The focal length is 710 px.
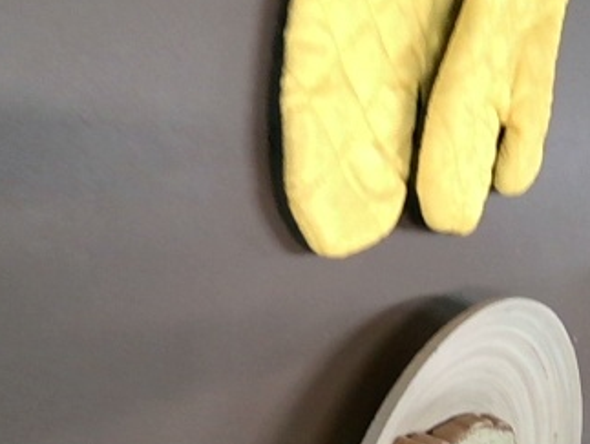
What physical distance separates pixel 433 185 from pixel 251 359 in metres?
0.136

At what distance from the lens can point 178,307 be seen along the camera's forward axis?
1.002 feet

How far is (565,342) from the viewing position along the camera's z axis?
1.602 feet

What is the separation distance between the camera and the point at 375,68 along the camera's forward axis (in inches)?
14.25

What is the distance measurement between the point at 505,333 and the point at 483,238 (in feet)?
0.230

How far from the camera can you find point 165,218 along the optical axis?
297mm

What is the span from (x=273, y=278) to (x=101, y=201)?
99mm

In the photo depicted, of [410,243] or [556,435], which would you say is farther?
[556,435]

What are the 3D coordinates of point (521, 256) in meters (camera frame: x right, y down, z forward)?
(0.170, 0.026, 0.524)

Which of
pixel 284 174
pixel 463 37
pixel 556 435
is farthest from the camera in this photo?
pixel 556 435

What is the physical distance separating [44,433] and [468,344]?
0.810ft

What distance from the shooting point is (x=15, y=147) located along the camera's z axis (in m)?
0.252

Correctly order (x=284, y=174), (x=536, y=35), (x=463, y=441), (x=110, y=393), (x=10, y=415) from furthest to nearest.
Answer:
(x=536, y=35)
(x=463, y=441)
(x=284, y=174)
(x=110, y=393)
(x=10, y=415)

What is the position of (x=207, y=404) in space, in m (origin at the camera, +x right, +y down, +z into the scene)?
(-0.040, 0.084, 0.321)

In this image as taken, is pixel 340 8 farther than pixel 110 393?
Yes

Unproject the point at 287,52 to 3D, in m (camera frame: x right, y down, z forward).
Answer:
(-0.003, -0.075, 0.323)

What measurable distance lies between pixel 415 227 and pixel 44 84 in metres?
0.237

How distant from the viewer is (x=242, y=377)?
33.4 cm

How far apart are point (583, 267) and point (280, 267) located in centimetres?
36.8

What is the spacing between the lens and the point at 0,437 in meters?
0.254

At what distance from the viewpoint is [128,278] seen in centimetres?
28.7

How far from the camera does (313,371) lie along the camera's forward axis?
1.210 feet

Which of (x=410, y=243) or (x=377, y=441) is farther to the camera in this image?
(x=410, y=243)
